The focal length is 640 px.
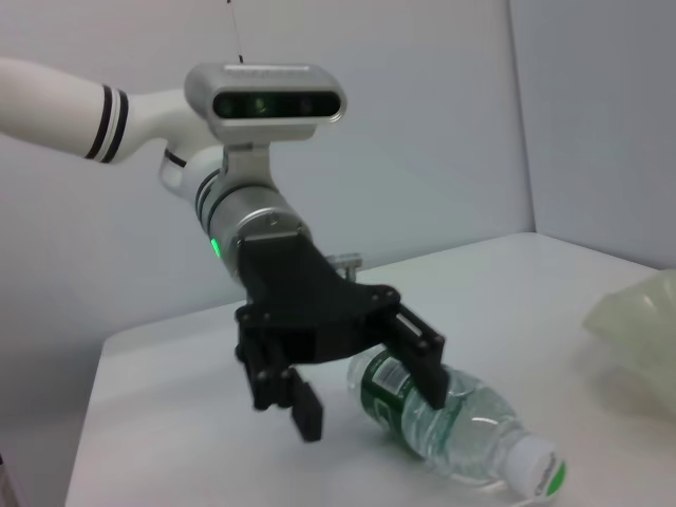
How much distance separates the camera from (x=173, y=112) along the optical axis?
496 millimetres

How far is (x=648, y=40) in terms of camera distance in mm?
634

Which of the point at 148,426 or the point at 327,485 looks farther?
the point at 148,426

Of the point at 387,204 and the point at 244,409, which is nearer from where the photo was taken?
the point at 244,409

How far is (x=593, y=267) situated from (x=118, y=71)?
59.8cm

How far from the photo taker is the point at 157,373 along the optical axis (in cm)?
65.2

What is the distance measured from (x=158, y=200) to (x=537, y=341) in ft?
1.598

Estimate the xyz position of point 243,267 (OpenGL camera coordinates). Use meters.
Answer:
(-0.056, -0.007, -0.354)

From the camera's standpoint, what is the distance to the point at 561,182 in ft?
2.733

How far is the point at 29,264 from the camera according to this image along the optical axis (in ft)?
2.524

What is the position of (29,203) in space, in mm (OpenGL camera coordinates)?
(-369, 60, -754)

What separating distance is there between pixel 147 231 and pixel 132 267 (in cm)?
5.0

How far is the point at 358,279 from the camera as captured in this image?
0.844 meters

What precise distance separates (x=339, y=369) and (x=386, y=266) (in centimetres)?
31.0

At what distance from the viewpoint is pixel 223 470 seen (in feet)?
1.505

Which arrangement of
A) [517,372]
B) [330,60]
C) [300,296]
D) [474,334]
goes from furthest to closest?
1. [330,60]
2. [474,334]
3. [517,372]
4. [300,296]

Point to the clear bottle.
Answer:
[459,413]

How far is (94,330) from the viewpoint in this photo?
0.813m
